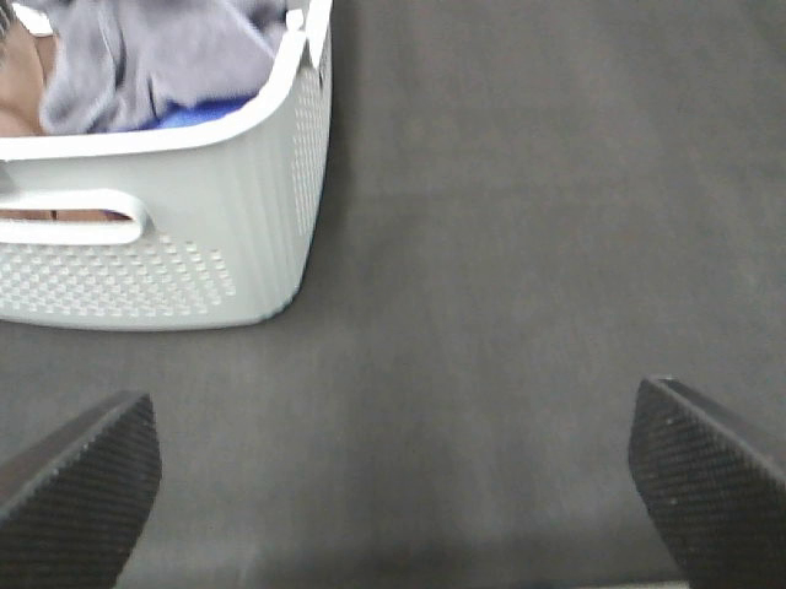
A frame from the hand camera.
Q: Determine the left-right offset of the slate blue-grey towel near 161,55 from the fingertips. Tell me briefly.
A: 148 mm to the left, approximately.
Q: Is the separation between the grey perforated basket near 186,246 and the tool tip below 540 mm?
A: yes
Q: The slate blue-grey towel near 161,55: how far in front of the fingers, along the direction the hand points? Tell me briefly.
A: Estimated 332 mm.
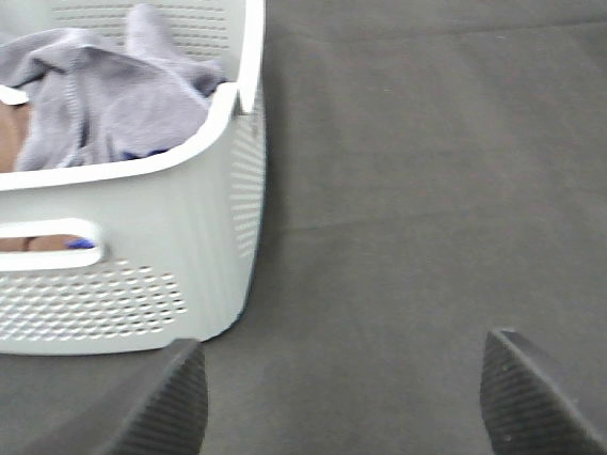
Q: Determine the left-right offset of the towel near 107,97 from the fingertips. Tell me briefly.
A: 185 mm to the left, approximately.
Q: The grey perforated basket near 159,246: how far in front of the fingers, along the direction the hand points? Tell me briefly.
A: Estimated 174 mm.
